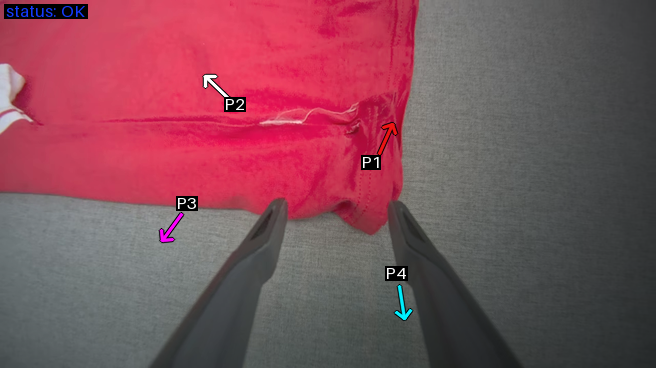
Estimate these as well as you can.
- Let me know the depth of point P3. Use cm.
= 16.2
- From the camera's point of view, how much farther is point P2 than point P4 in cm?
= 4.5
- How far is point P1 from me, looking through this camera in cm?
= 14.4
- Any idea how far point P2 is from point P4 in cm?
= 21.1
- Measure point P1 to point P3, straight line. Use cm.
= 16.3
